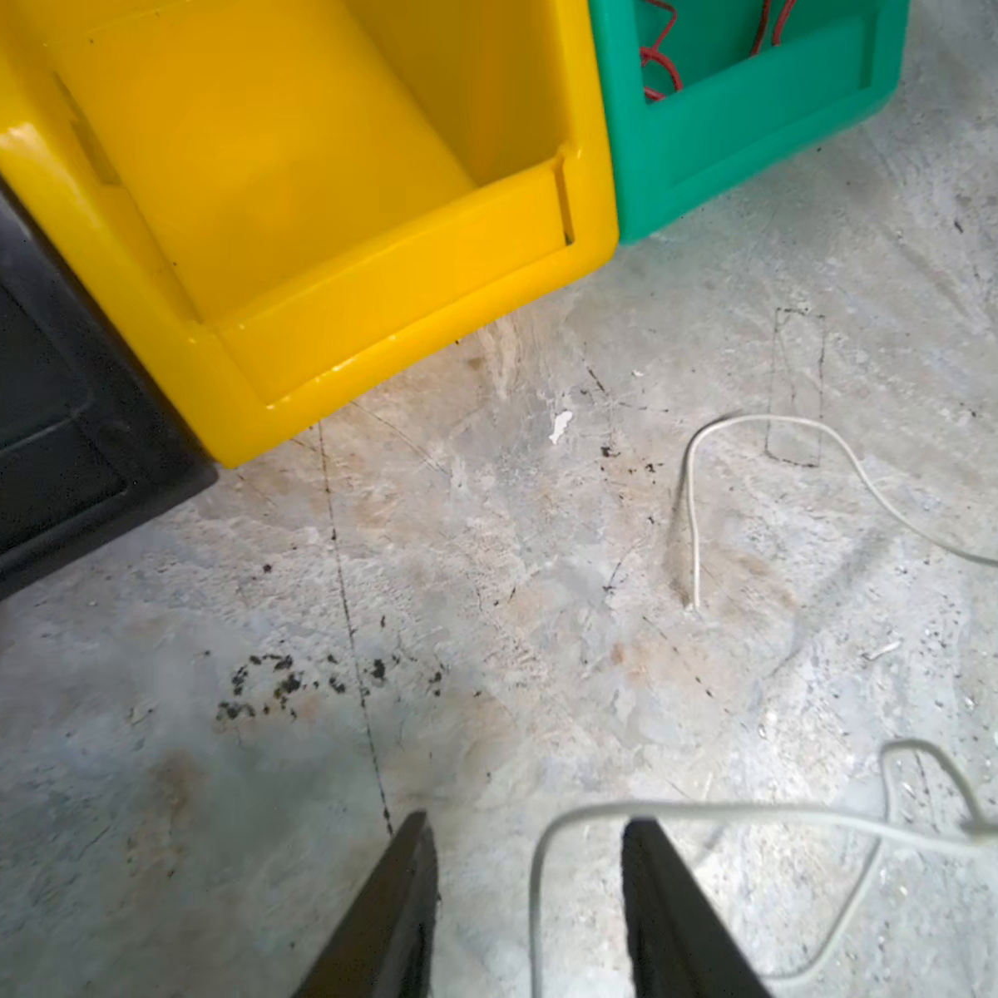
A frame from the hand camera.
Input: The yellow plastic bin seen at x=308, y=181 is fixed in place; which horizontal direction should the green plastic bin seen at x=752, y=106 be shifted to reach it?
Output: Left.
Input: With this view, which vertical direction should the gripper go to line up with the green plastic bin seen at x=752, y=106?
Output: Up.
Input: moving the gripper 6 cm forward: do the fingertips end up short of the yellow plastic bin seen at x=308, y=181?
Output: Yes.
